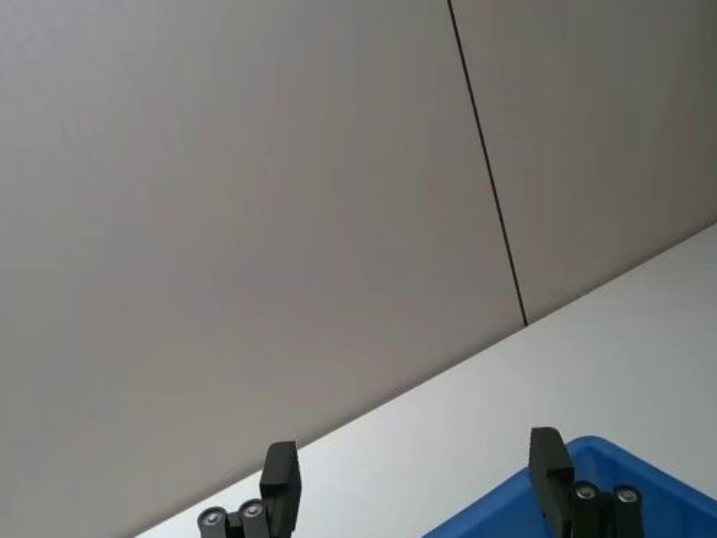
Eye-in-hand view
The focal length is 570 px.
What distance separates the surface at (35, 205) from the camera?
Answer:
42.6 cm
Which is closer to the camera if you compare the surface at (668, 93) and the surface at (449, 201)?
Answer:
The surface at (449, 201)
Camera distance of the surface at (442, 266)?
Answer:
57.1 cm
